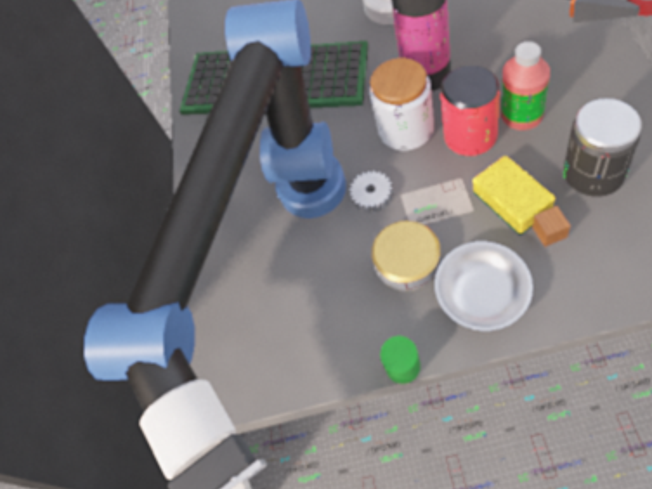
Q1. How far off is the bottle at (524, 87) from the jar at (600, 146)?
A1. roughly 14 cm

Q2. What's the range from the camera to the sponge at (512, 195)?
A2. That's 76 cm.

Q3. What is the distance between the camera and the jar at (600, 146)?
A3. Close to 68 cm.

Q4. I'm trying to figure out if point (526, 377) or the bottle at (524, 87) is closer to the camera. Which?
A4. The bottle at (524, 87) is nearer.

